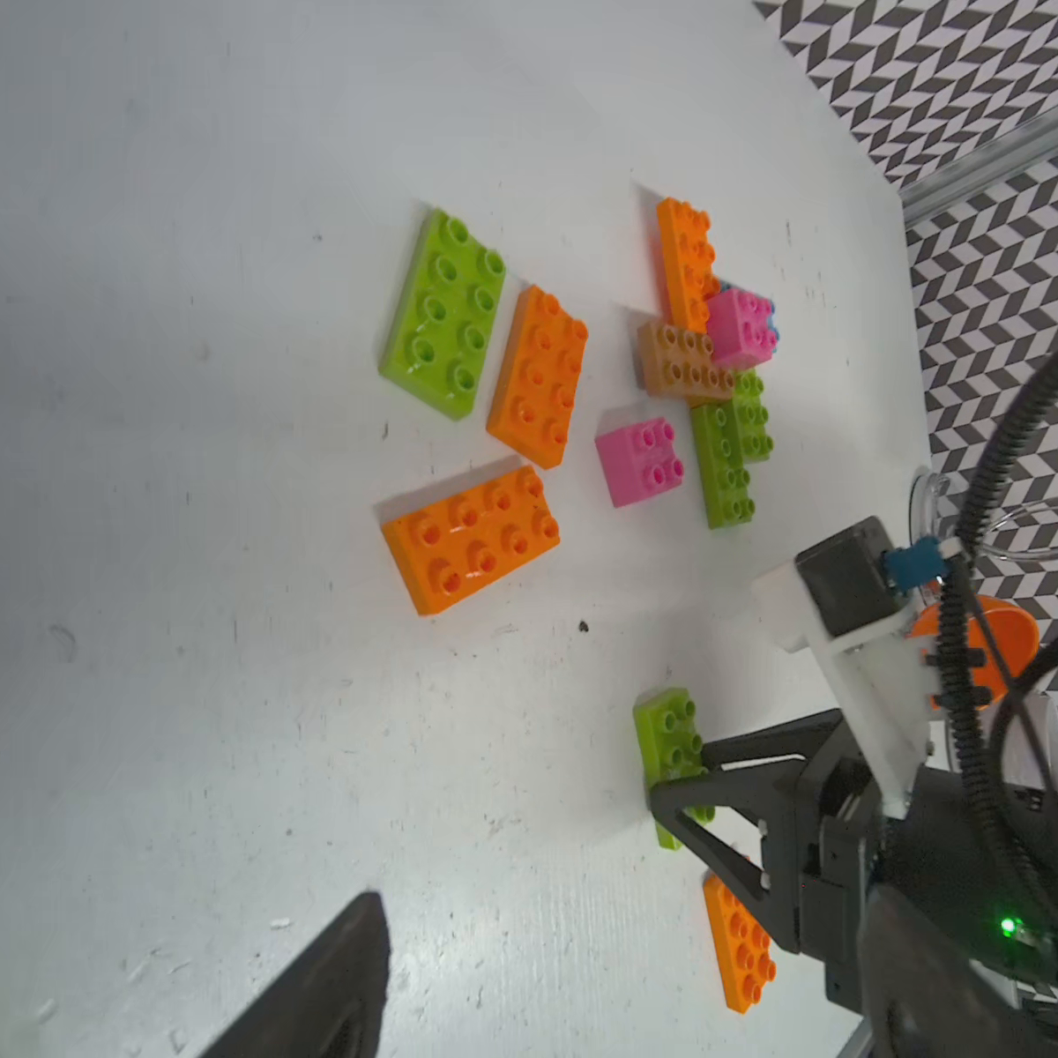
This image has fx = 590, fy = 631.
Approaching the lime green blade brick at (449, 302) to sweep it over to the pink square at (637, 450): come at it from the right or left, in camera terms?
left

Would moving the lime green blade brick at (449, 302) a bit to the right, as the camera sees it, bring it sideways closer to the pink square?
yes

